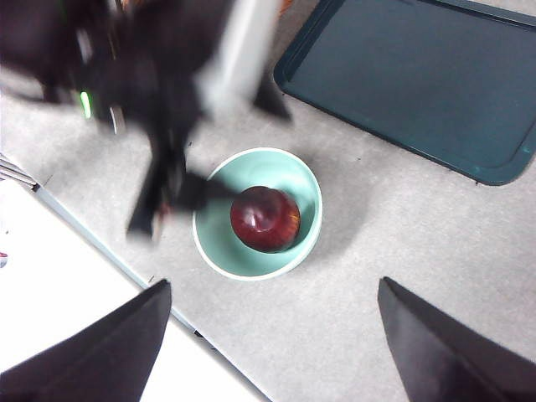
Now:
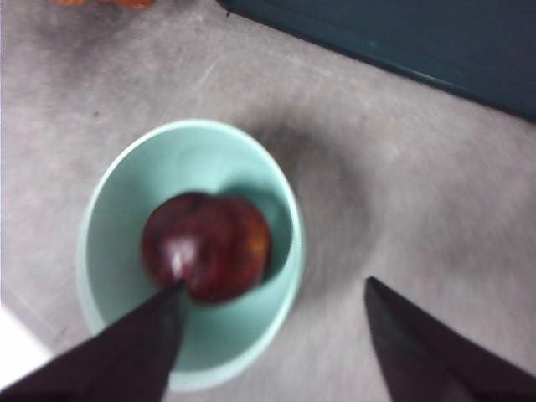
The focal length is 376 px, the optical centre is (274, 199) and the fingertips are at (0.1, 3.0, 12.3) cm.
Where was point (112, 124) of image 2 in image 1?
[202, 150]
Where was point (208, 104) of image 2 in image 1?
[265, 143]
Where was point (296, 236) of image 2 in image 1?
[316, 217]
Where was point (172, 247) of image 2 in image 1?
[250, 211]
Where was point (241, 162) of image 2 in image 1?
[288, 174]
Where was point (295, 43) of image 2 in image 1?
[322, 115]
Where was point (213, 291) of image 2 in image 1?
[270, 237]
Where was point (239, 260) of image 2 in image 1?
[285, 222]
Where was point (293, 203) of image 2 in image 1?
[318, 197]
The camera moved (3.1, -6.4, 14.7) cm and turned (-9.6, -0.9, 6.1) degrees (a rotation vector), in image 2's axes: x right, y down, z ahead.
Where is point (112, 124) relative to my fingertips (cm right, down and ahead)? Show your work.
In image 1: (202, 150)
Lens distortion: small
Corrected for the turn = (202, 150) rotated by (9.6, 0.9, -6.1) degrees = (197, 92)
Shift in x = 197 - 112 = 85 px
Pixels from centre = 197 - 274 = -77 px
Depth = (focal length * move right - pixels from centre * move ahead) / shift = (376 * 3.1 - (-77) * 14.7) / 85 = (1165.6 - (-1131.9)) / 85 = 2297.5 / 85 = 27.0 cm
Right of the camera = (x - centre x) * depth / focal length = (112 - 274) * 27.0 / 376 = -11.6 cm
Down from the camera = (y - centre y) * depth / focal length = (124 - 199) * 27.0 / 376 = -5.4 cm
From the fingertips = (right, down, depth) - fingertips = (-11.6, -5.4, 27.0) - (0.1, 3.0, 12.3) = (-11.7, -8.4, 14.7) cm
Between the fingers? no
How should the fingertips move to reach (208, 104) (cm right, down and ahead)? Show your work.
In image 1: (265, 143)
Lens distortion: small
Corrected for the turn = (265, 143) rotated by (9.6, 0.9, -6.1) degrees = (261, 78)
Shift in x = 261 - 208 = 53 px
Pixels from centre = 261 - 274 = -13 px
Depth = (focal length * move right - pixels from centre * move ahead) / shift = (376 * 3.1 - (-13) * 14.7) / 53 = (1165.6 - (-191.1)) / 53 = 1356.7 / 53 = 25.6 cm
Right of the camera = (x - centre x) * depth / focal length = (208 - 274) * 25.6 / 376 = -4.5 cm
Down from the camera = (y - centre y) * depth / focal length = (104 - 199) * 25.6 / 376 = -6.5 cm
From the fingertips = (right, down, depth) - fingertips = (-4.5, -6.5, 25.6) - (0.1, 3.0, 12.3) = (-4.6, -9.5, 13.3) cm
Between the fingers? no
